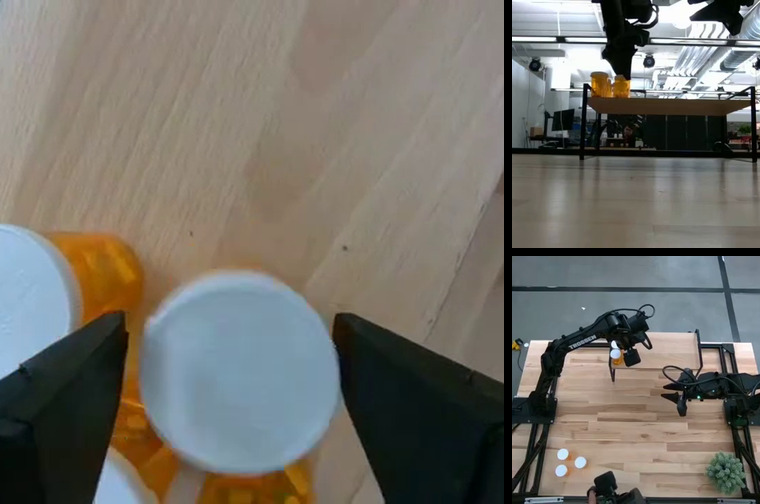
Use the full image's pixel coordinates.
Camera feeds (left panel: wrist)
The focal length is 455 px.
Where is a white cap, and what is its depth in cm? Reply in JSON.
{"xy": [236, 371], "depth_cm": 9.1}
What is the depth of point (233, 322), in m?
0.091
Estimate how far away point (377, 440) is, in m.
0.085
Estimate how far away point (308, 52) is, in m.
0.156
